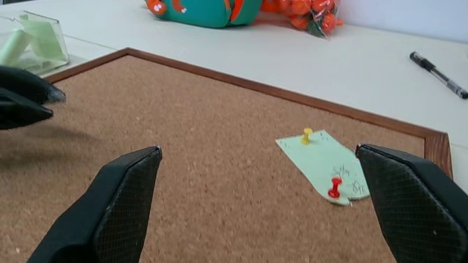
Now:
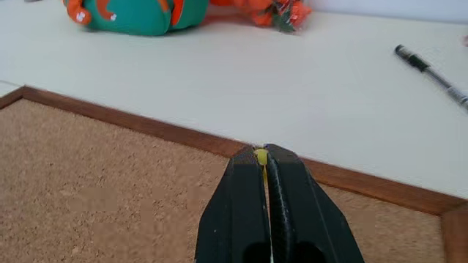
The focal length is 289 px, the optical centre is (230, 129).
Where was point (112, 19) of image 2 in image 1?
[182, 12]
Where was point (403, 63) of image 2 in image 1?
[415, 65]
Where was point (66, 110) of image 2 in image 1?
[162, 64]
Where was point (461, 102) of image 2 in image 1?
[456, 91]
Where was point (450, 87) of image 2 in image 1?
[448, 80]
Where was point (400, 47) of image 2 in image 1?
[414, 53]
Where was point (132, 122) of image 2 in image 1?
[212, 74]
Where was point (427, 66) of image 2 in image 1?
[433, 66]
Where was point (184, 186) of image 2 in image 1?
[255, 109]
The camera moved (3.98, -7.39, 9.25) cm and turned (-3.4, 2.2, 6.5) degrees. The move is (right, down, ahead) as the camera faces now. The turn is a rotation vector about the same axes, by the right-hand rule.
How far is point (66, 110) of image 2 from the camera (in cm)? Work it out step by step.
In image 1: (162, 64)
Lens distortion: small
Corrected for the turn = (162, 64) rotated by (3.4, -2.2, -6.5) degrees = (141, 54)
Parallax in x = 141 - 66 = 75 px
Pixels from centre = 141 - 230 = -89 px
Depth = (focal length * move right - pixels from centre * move ahead) / parallax = (289 * 3.98 - (-89) * 9.25) / 75 = (1150.22 - (-823.25)) / 75 = 1973.47 / 75 = 26.3 cm
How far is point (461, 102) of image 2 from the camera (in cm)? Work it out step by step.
In image 1: (456, 91)
Lens distortion: small
Corrected for the turn = (456, 91) rotated by (3.4, -2.2, -6.5) degrees = (435, 50)
Parallax in y = 50 - 102 = -52 px
Pixels from centre = 50 - 129 = -79 px
Depth = (focal length * move down - pixels from centre * move ahead) / parallax = (289 * (-7.39) - (-79) * 9.25) / (-52) = (-2135.71 - (-730.75)) / (-52) = -1404.96 / (-52) = 27.0 cm
